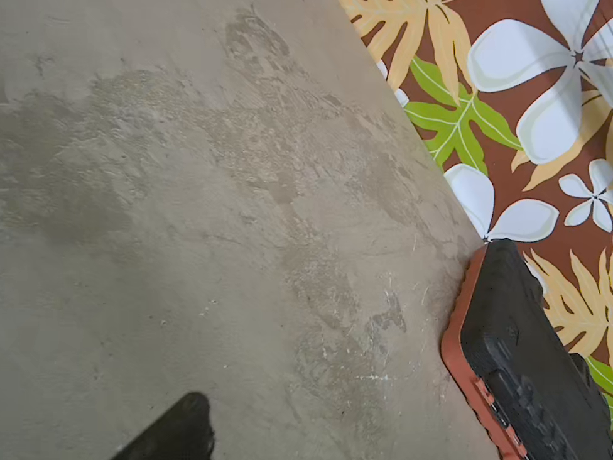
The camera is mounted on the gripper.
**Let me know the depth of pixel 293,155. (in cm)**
about 36 cm

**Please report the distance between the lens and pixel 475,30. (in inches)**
about 19 in

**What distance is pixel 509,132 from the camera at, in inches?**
about 21 in

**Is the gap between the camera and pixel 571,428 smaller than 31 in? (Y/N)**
Y

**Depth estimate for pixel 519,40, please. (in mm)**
about 467 mm

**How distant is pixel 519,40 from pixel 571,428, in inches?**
about 16 in

